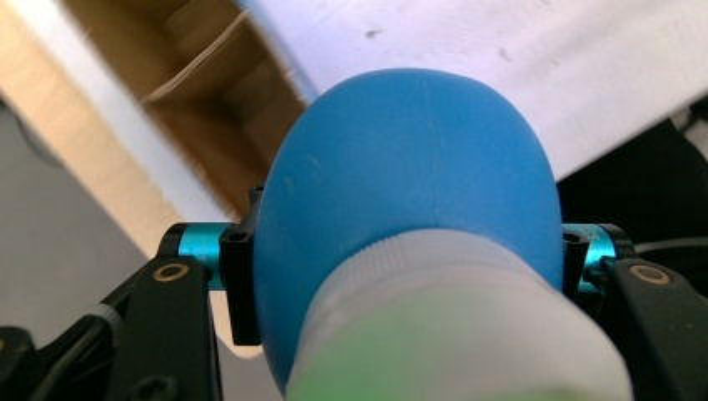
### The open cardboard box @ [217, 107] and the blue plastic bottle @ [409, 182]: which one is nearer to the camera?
The blue plastic bottle.

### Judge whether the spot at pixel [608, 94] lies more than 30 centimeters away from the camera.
yes

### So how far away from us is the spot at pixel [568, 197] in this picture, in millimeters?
517 millimeters from the camera.

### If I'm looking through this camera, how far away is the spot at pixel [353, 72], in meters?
Around 0.392 meters.

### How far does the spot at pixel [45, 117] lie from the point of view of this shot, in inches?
16.3 inches from the camera.

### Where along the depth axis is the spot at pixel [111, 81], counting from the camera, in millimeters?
About 397 millimeters from the camera.

